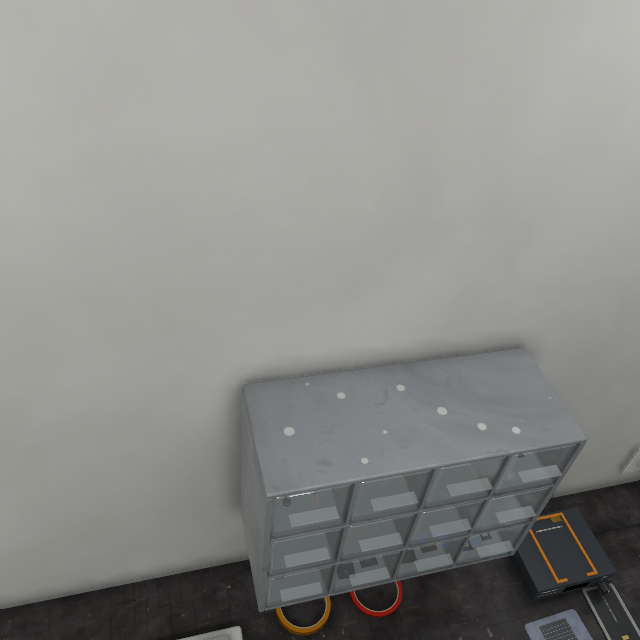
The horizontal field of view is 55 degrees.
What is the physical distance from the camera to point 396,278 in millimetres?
702

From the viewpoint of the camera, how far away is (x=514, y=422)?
29.50 inches

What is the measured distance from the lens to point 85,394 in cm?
70.1

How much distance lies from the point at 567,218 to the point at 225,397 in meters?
0.464

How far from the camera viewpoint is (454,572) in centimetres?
109.1

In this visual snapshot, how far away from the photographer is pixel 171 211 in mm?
569

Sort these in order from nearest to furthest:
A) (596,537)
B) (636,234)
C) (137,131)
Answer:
(137,131)
(636,234)
(596,537)

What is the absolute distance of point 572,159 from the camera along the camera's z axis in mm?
648

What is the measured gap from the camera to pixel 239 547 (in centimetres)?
104.1

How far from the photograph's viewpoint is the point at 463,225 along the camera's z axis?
2.207ft

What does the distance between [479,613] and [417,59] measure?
91.1 centimetres

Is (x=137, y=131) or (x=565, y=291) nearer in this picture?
(x=137, y=131)

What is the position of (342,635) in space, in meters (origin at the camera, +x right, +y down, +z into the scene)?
(0.037, 0.516, 0.994)

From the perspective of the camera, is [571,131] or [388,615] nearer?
[571,131]

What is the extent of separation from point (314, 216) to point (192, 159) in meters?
0.136

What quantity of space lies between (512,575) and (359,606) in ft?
0.954

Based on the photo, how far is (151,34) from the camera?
46.2 centimetres

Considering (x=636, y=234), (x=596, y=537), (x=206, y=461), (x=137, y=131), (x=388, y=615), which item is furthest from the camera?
(x=596, y=537)

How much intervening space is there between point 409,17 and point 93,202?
0.315m

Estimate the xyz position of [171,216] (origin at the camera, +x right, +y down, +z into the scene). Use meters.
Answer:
(-0.140, -0.097, 0.572)

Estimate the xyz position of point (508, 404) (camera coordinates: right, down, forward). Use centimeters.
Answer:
(23.9, 10.7, 77.0)

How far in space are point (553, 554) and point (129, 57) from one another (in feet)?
3.415
